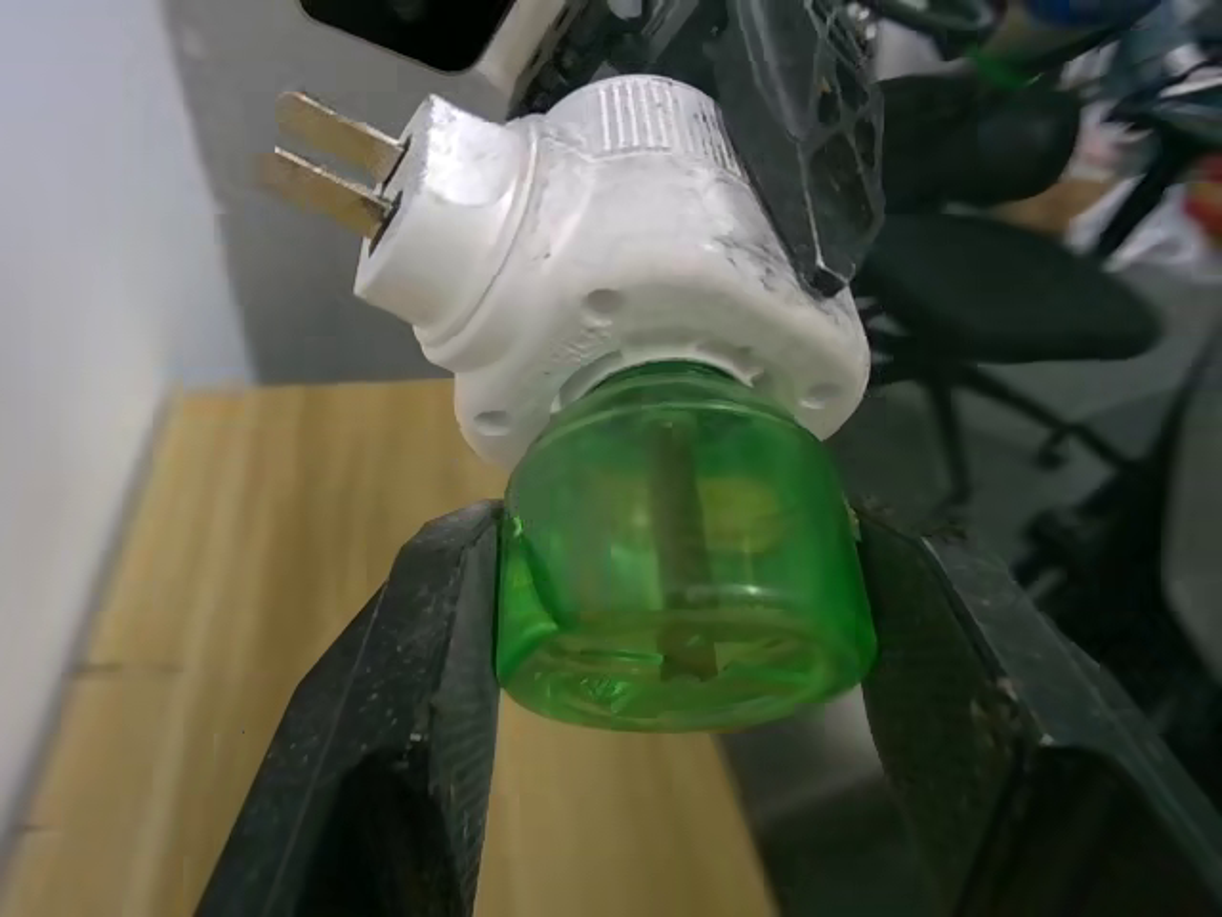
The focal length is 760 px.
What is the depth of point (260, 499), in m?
0.464
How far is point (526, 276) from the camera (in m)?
0.091
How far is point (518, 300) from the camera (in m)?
0.092
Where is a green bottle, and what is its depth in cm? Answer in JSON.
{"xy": [684, 593], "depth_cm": 7.3}
